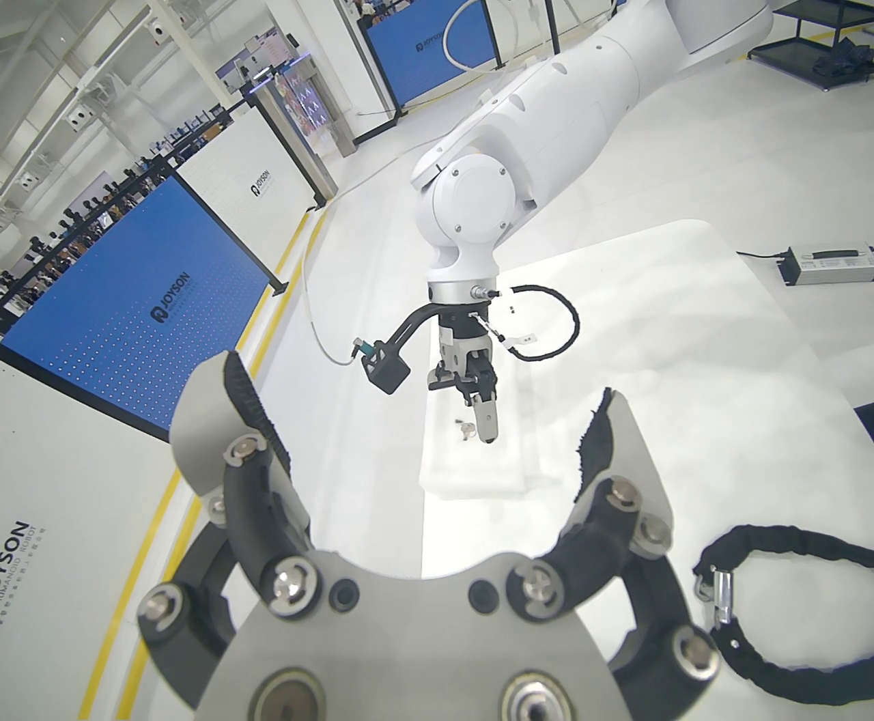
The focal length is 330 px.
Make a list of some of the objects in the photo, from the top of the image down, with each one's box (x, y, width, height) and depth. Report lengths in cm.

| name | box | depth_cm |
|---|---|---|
| blue partition panel | [367, 0, 128, 104] | 389.3 |
| white partition panel | [180, 109, 134, 160] | 267.7 |
| blue partition panel | [1, 178, 266, 253] | 190.0 |
| small metal part | [713, 569, 20, 60] | 31.0 |
| small metal part | [694, 576, 20, 27] | 32.9 |

